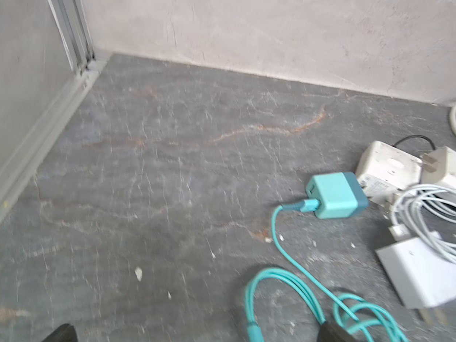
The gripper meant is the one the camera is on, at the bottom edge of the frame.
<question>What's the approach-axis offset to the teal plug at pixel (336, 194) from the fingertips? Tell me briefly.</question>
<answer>6.5 inches more.</answer>
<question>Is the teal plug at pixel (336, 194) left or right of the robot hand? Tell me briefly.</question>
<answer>I'd say right.</answer>
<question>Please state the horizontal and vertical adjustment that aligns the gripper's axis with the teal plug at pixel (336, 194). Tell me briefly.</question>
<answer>Move 5.6 inches to the right and 0.8 inches down.</answer>
